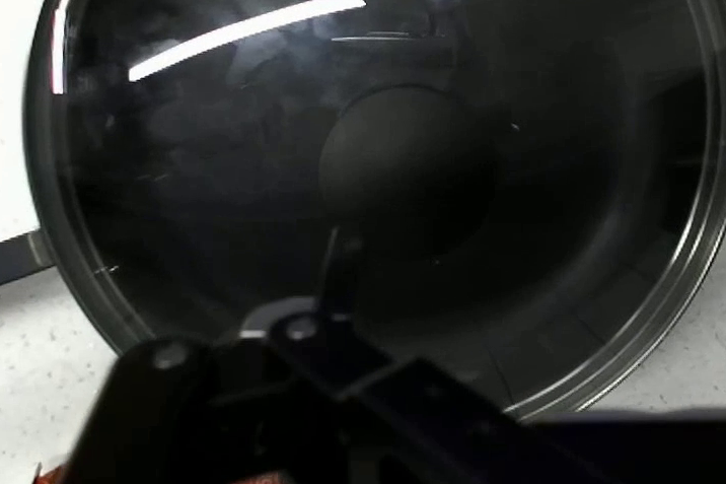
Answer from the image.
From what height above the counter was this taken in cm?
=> It's 34.8 cm up.
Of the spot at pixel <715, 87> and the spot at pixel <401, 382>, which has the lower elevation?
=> It's the spot at pixel <715, 87>.
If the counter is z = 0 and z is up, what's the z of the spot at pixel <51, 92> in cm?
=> It's 5.9 cm up.
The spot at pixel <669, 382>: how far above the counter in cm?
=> Its height is 0.0 cm.
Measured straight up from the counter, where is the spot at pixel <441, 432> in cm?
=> Its height is 27.4 cm.
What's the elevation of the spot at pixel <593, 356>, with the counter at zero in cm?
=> It's 4.2 cm up.
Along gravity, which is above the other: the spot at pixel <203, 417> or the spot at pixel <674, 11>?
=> It's the spot at pixel <203, 417>.
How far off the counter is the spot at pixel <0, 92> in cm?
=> Its height is 0.0 cm.
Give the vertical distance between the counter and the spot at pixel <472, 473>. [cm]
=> It's 28.1 cm up.
